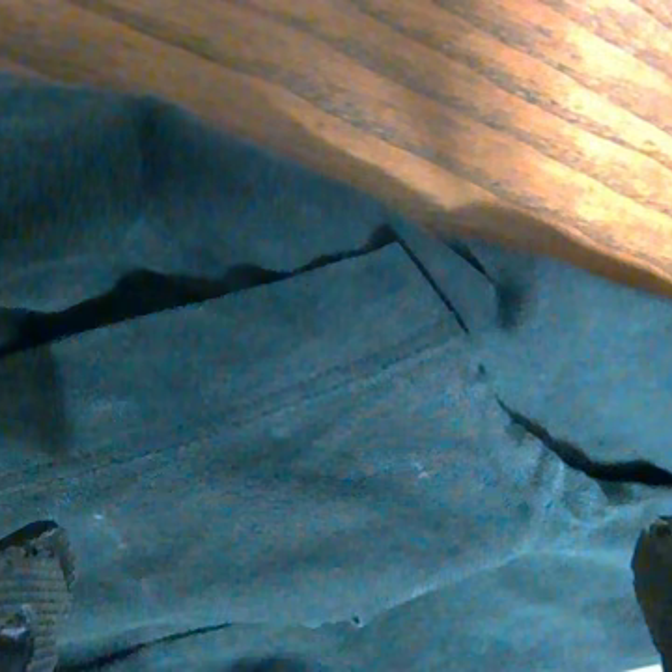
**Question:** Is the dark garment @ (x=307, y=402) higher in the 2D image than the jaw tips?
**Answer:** Yes.

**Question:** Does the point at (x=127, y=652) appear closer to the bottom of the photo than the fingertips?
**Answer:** Yes.

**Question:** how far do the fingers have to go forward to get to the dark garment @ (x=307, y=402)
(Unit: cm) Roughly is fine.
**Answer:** Roughly 4 centimeters.

